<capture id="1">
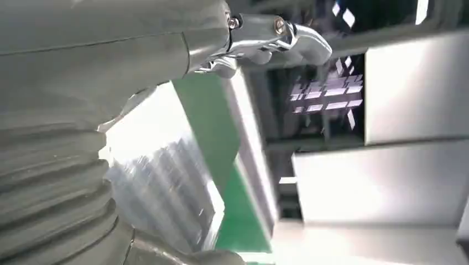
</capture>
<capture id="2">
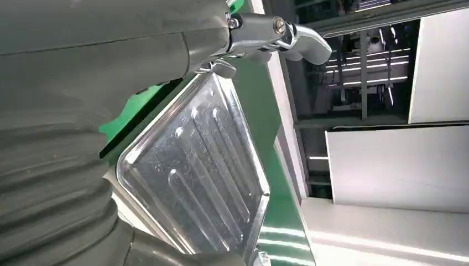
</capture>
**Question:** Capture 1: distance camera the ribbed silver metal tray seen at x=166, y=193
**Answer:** about 0.33 metres

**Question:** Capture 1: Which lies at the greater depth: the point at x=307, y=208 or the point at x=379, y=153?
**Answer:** the point at x=307, y=208

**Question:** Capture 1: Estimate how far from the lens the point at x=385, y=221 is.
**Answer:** about 2.42 metres

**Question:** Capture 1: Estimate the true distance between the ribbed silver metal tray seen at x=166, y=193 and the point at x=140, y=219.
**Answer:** about 0.06 metres

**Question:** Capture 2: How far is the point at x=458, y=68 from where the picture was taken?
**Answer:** about 1.78 metres

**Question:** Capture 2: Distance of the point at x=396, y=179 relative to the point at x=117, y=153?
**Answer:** about 2.73 metres

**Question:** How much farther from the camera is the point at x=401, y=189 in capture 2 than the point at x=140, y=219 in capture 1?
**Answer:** 2.05 metres

